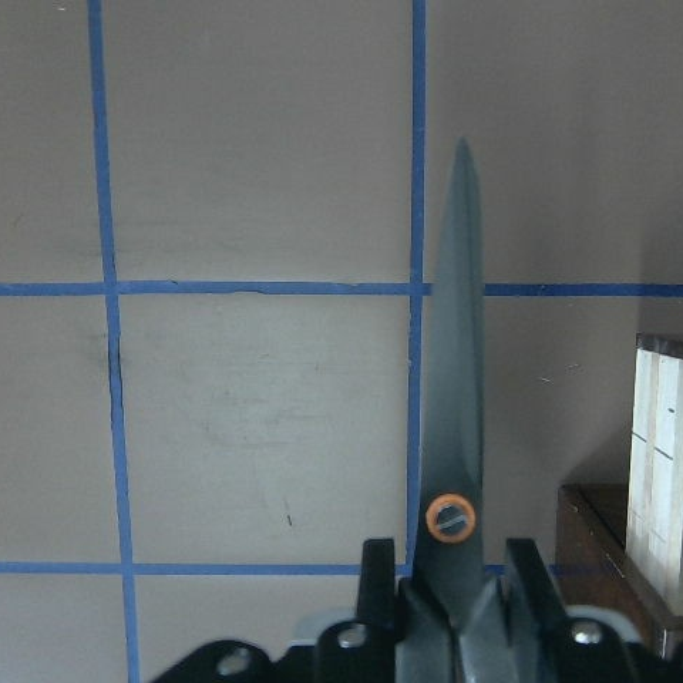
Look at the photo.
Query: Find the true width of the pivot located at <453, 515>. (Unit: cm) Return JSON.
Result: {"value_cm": 1.1}
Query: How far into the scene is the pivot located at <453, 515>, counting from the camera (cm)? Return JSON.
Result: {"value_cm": 14.1}
